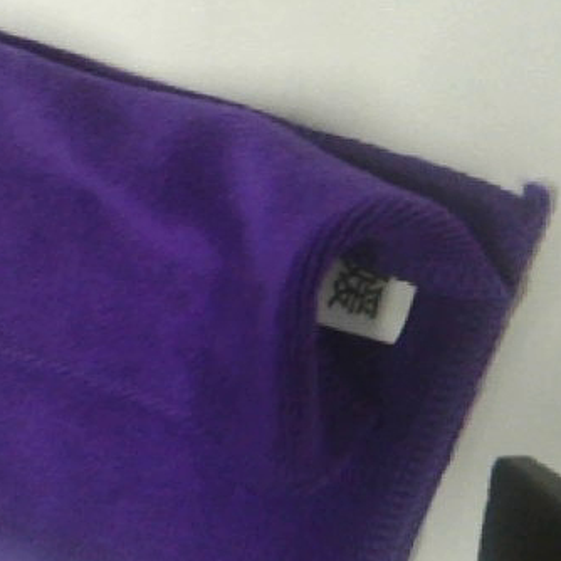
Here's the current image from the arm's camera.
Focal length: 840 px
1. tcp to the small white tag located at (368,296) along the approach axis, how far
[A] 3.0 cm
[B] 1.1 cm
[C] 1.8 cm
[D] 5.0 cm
D
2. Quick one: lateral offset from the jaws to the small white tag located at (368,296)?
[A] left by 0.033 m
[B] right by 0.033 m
B
